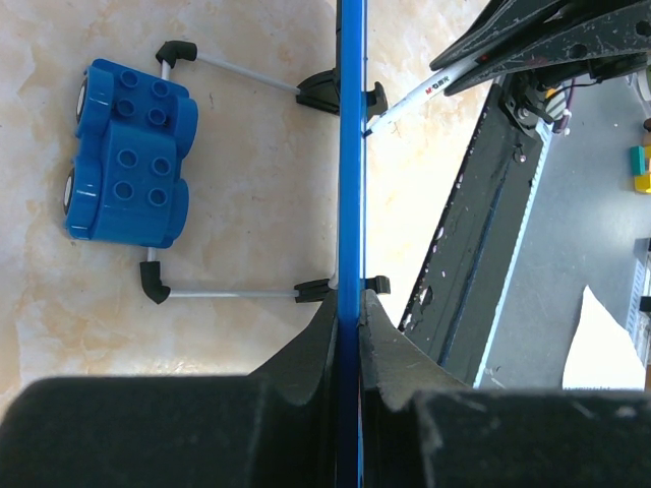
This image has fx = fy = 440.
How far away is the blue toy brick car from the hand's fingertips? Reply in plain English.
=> The gap from the gripper tips to the blue toy brick car is around 136mm.
